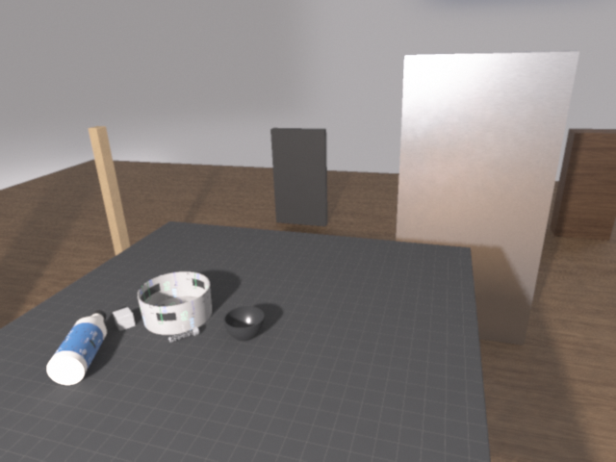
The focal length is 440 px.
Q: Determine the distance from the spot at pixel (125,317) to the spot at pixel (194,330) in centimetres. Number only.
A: 17
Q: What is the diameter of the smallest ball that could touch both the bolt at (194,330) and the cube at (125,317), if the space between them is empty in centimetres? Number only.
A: 12
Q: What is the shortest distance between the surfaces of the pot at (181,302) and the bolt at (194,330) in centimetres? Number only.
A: 1
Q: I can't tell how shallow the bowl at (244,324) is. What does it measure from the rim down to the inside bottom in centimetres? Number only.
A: 4
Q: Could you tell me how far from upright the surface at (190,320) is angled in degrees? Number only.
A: 2
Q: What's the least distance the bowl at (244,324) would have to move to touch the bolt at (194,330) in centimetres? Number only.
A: 6
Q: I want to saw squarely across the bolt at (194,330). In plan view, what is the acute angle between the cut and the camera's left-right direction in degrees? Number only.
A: 57
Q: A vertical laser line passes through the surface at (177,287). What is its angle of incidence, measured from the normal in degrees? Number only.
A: 88
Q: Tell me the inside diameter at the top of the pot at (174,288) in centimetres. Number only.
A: 15
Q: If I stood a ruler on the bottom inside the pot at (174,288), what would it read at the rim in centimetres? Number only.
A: 7
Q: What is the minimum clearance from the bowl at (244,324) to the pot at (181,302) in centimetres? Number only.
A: 7
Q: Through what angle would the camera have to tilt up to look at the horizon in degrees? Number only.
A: 23
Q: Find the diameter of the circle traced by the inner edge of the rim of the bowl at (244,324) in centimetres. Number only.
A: 8
